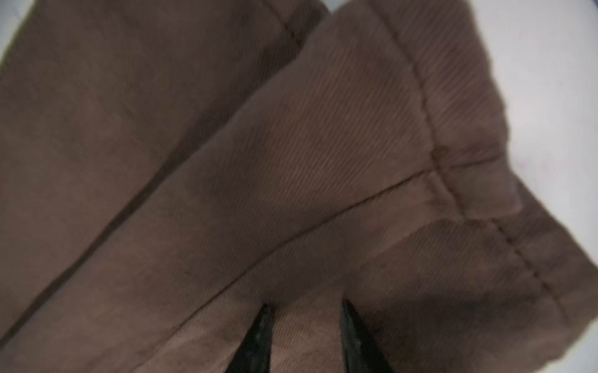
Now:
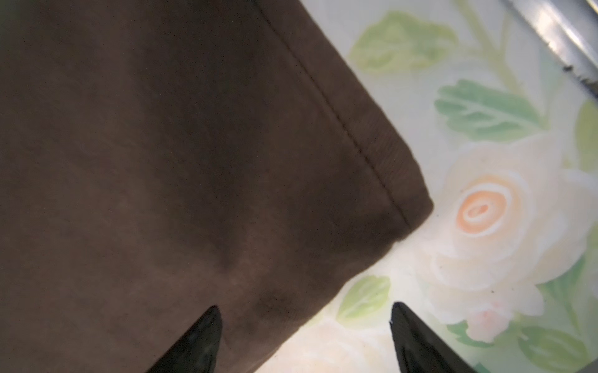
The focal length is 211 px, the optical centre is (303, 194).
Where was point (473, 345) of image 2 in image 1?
out of view
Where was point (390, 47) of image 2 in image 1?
out of view
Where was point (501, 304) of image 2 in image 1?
out of view
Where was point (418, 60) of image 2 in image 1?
out of view
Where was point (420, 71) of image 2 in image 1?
out of view
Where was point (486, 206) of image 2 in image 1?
out of view
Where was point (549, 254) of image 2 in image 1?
out of view
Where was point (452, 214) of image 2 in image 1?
out of view
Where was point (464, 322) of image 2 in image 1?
out of view
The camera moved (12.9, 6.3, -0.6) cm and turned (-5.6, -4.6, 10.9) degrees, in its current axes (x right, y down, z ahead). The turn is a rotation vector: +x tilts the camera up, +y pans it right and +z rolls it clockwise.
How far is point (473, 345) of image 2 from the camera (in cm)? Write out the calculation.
In image 1: out of view, so can't triangulate
Depth ≈ 12.5 cm
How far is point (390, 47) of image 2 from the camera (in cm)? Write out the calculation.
In image 1: out of view, so can't triangulate
Depth ≈ 8.9 cm
